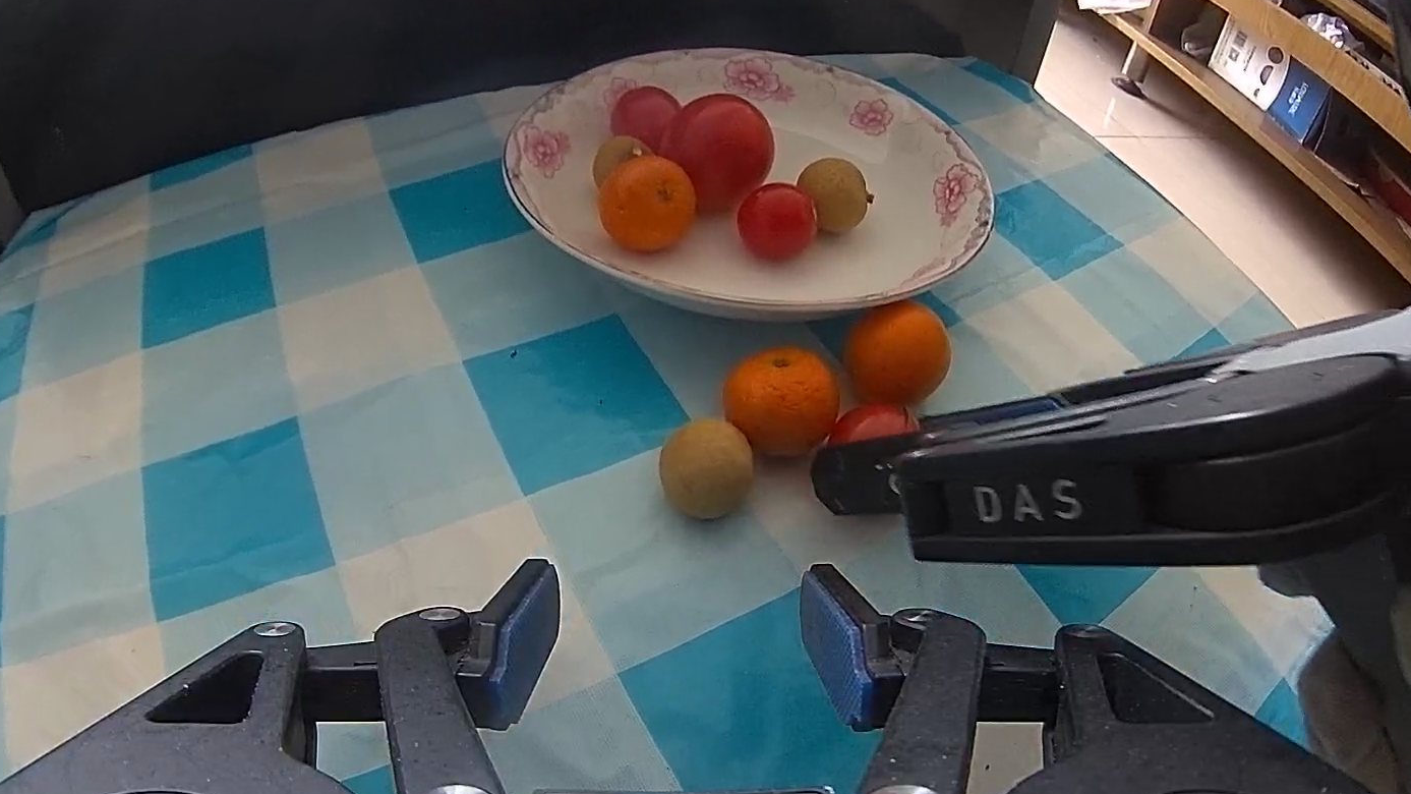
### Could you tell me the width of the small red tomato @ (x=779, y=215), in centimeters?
2.8

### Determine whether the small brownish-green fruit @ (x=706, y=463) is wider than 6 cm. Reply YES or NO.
NO

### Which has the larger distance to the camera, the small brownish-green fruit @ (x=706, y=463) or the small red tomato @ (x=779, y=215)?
small red tomato

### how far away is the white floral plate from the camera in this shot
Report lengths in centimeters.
27.4

